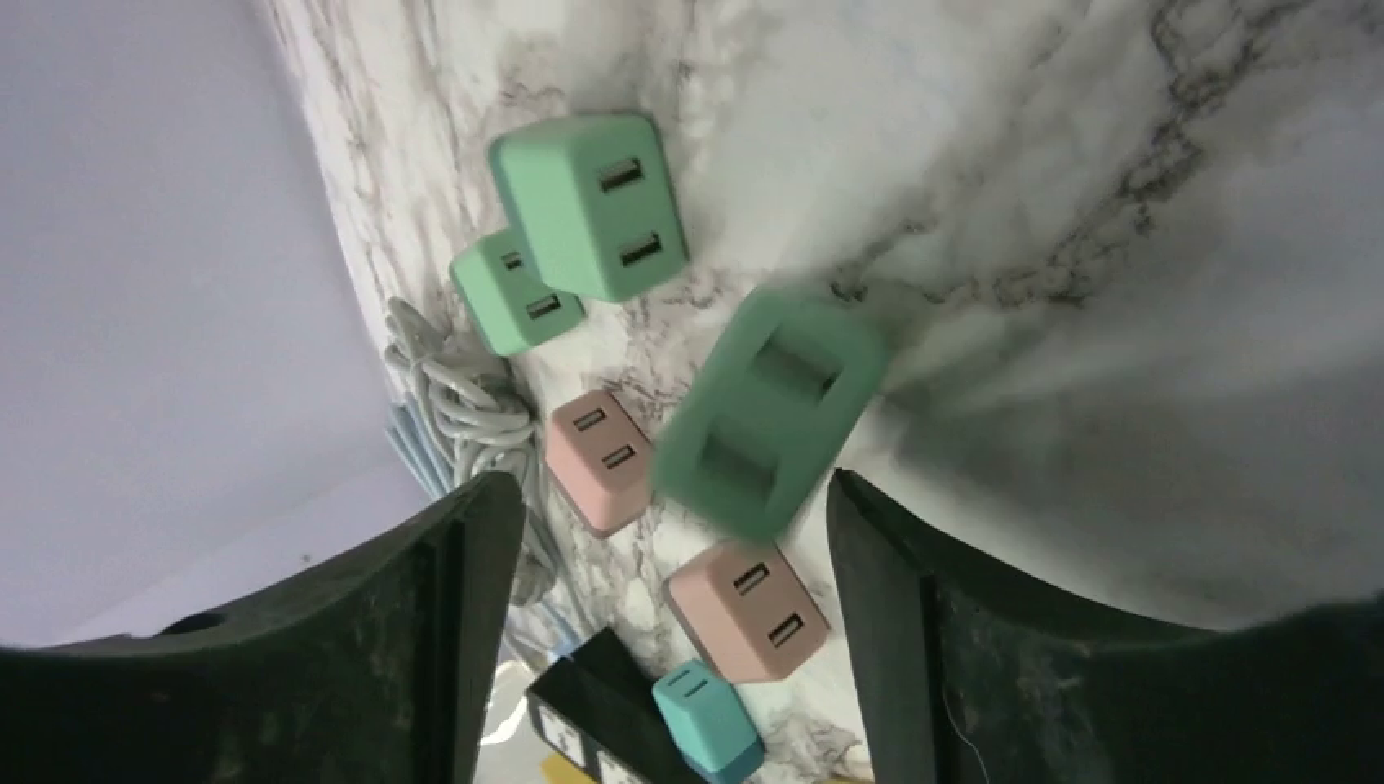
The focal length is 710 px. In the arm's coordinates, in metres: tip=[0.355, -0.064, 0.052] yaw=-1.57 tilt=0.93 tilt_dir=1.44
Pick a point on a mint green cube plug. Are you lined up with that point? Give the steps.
Mint green cube plug: pixel (767, 417)
Spot straight below the gripper: (810, 402)
Error right in the picture ~ 0.013 m (as if seen from straight overhead; perspective puts the point's pixel left of the landing spot)
Error up in the picture ~ 0.023 m (as if seen from straight overhead; perspective puts the point's pixel below the landing spot)
Picture right, in the arm's axes = (cos(yaw), sin(yaw)) = (cos(-1.57), sin(-1.57)) = (0.001, -1.000)
Picture up, in the arm's axes = (-sin(yaw), cos(yaw)) = (1.000, 0.001)
Move = error right * picture right + error up * picture up = 0.013 * (0.001, -1.000) + 0.023 * (1.000, 0.001) = (0.023, -0.013) m
New position = tip + move = (0.355, -0.064) + (0.023, -0.013) = (0.378, -0.077) m
Length of the move = sqrt(0.023**2 + (-0.013)**2) = 0.026 m
Lined up (within 0.02 m)? 0.026 >= 0.02, so no
